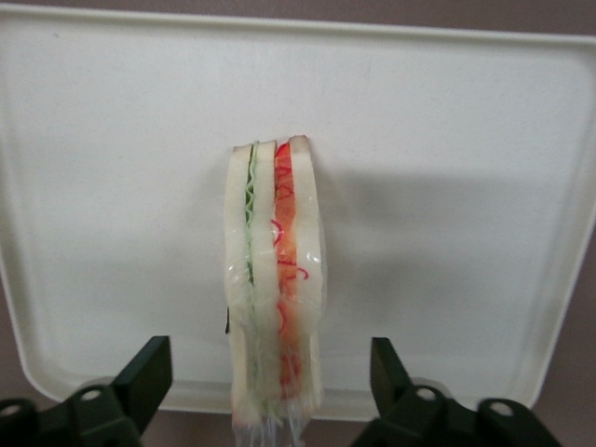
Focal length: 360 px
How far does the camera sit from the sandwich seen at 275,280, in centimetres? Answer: 15.7 centimetres.
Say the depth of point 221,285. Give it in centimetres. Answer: 25.1 centimetres.
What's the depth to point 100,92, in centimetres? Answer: 21.4 centimetres.
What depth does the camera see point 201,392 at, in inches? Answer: 11.0 inches.
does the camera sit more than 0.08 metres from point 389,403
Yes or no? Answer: Yes.
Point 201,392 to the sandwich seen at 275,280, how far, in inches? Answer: 6.8 inches.
